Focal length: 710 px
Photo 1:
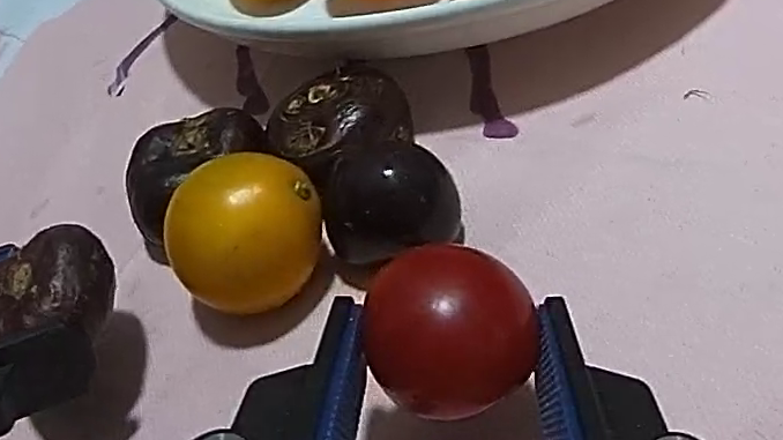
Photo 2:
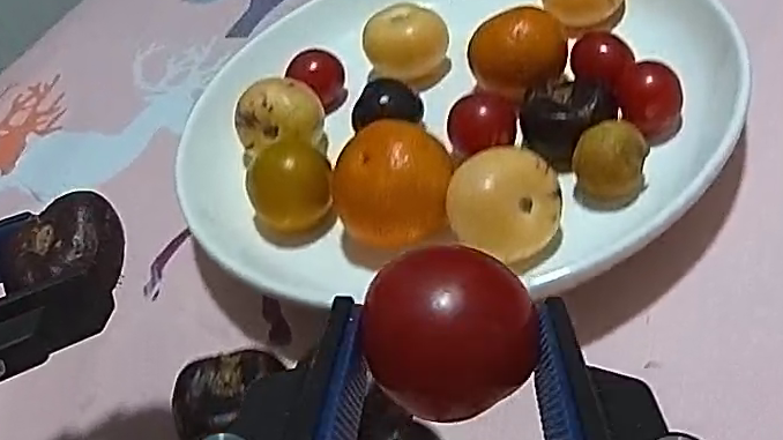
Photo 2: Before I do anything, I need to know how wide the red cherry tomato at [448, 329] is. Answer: 1.2in.
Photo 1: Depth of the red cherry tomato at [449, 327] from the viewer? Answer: 4.3in.
